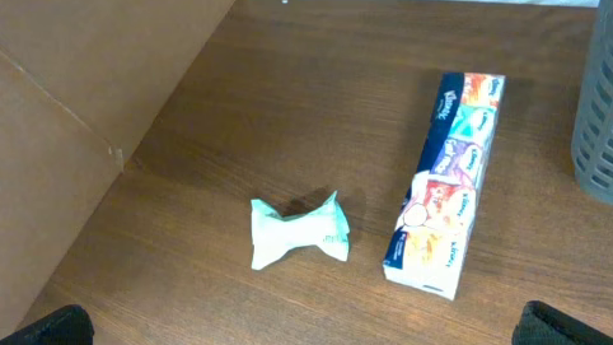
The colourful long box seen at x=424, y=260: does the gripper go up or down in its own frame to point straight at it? down
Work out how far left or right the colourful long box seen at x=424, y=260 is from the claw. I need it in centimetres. 10.6 right
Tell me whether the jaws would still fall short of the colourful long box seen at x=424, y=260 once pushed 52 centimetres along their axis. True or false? False.
